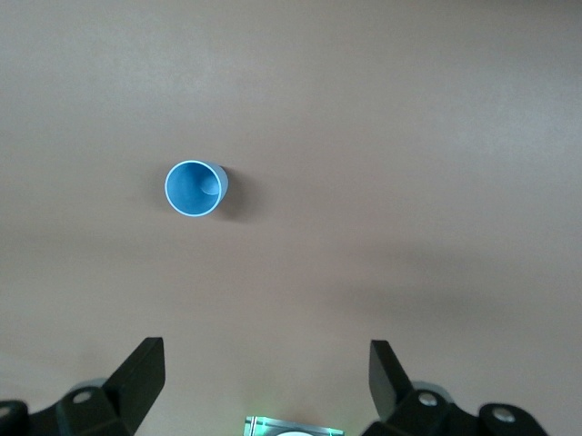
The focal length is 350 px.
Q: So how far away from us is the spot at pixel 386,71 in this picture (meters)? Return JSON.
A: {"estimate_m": 0.54}
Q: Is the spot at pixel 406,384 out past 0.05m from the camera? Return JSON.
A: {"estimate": true}
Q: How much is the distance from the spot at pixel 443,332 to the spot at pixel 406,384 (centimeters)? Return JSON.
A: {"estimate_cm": 59}
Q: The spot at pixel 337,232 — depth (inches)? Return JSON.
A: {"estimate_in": 24}
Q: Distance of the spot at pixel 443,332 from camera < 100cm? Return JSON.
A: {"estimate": true}
